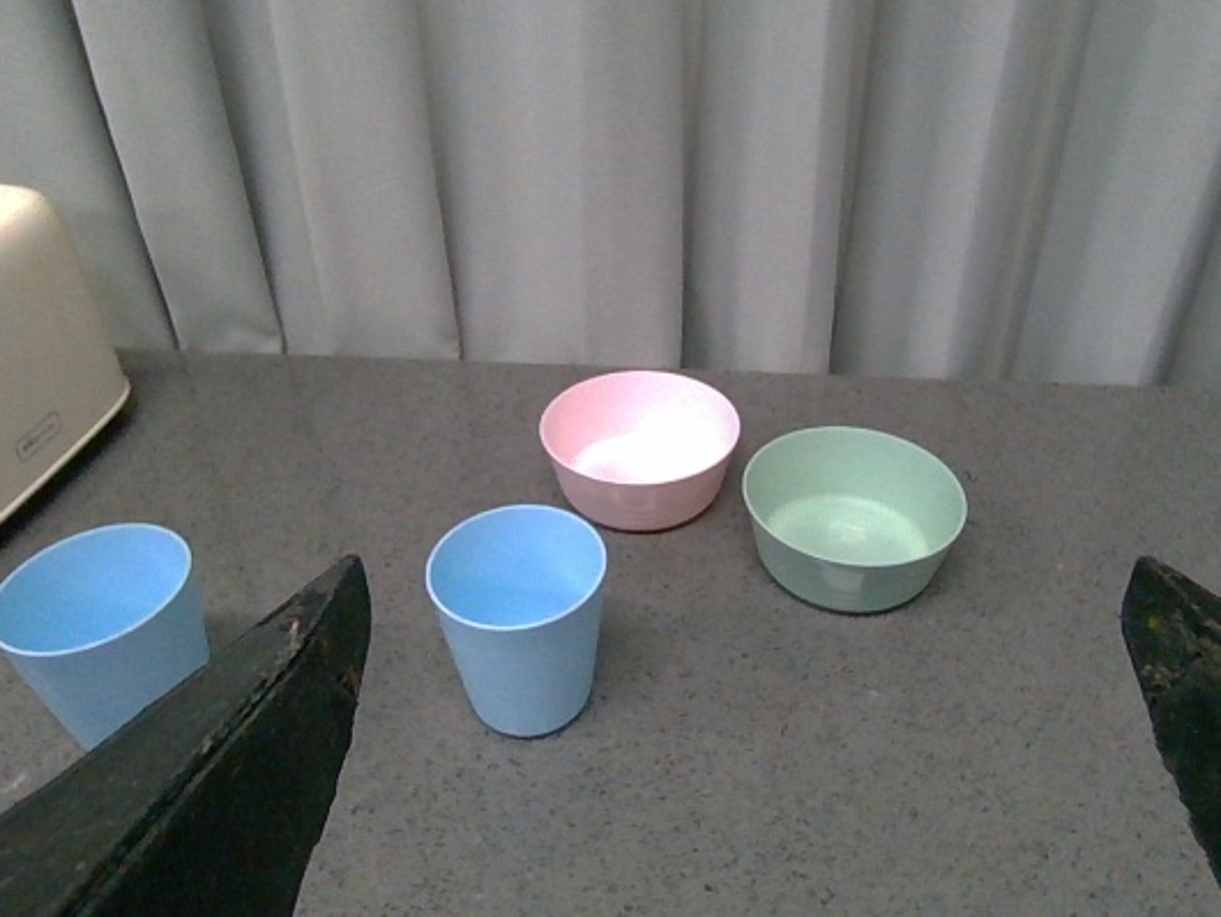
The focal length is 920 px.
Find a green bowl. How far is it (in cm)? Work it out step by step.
Position in the image: (860, 512)
Edges: (752, 519), (964, 519)
Span in the image = 964 − 752 = 212 px
Actual span ≈ 11.6 cm
Distance = focal length × actual span ÷ span in the image = 920 × 11.6 ÷ 212 = 50.3 cm
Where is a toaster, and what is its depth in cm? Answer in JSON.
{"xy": [19, 376], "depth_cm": 54.3}
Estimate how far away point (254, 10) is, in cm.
59.6
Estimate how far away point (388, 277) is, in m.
0.680
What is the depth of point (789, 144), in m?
0.613
